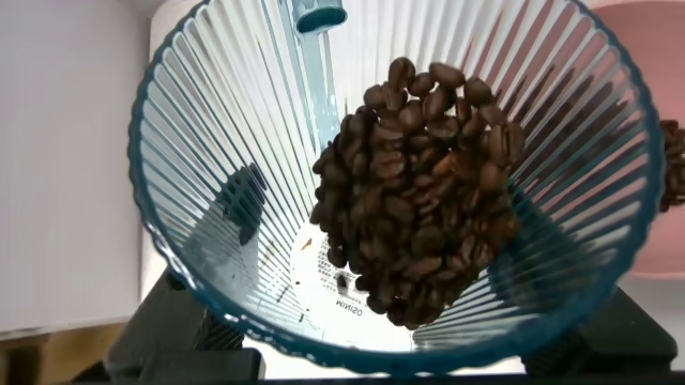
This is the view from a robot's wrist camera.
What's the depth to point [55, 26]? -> 13.8 inches
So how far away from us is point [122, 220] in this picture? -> 14.4 inches
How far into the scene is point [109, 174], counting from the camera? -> 14.4 inches
